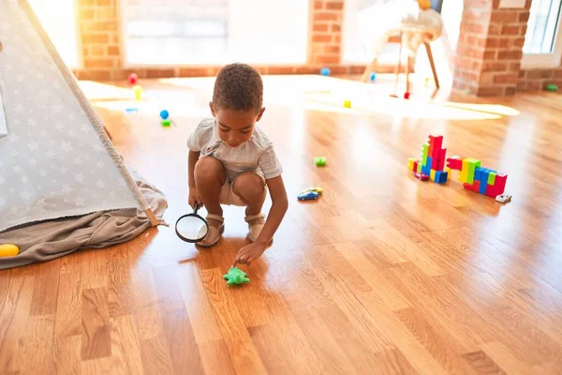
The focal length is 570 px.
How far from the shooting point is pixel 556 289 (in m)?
1.57

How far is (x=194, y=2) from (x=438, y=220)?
363 cm

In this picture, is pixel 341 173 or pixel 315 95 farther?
pixel 315 95

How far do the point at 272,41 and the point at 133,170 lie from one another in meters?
3.00

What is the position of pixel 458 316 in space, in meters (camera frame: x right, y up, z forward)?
(0.45, -0.32, 1.43)

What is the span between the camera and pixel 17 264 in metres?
1.61

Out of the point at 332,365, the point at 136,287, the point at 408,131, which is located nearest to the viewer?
the point at 332,365

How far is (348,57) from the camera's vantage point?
4.93 meters

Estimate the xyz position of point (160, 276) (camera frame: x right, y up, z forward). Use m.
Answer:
(-0.34, -0.25, 1.59)

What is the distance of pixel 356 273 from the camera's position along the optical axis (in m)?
1.64

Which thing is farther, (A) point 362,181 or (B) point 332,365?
(A) point 362,181

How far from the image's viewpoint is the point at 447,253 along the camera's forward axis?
5.78 ft

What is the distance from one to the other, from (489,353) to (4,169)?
1.44 meters

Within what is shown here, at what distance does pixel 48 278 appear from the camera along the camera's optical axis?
155 cm

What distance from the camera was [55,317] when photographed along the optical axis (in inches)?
54.6

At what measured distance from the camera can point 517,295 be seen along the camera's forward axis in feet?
5.03

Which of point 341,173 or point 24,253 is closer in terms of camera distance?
point 24,253

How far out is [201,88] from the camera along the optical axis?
4102 mm

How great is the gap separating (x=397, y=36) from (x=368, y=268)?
10.3ft

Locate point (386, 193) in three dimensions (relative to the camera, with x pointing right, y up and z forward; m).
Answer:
(0.42, -0.02, 2.25)

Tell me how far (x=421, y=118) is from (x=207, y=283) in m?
2.25

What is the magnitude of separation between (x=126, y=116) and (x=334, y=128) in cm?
120

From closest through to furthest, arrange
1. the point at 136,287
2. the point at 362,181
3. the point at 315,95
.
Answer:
the point at 136,287, the point at 362,181, the point at 315,95
